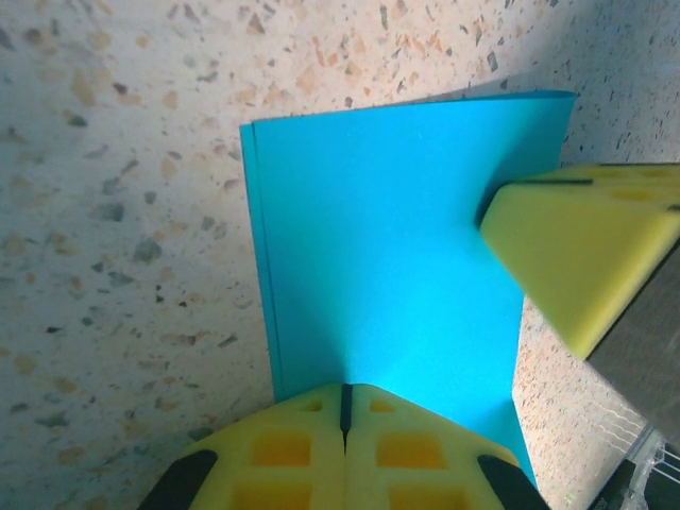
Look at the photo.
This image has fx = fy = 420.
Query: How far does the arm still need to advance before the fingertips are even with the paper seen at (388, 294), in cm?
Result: roughly 1.1cm
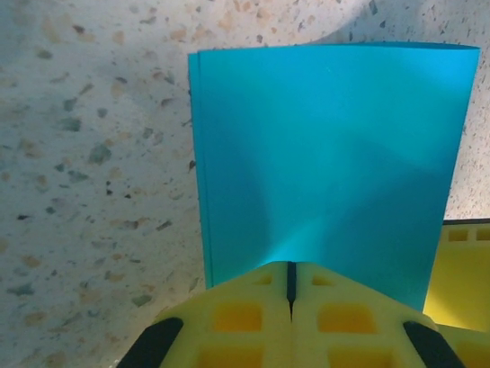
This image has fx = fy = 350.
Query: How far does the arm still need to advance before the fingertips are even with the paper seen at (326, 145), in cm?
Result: roughly 1.2cm
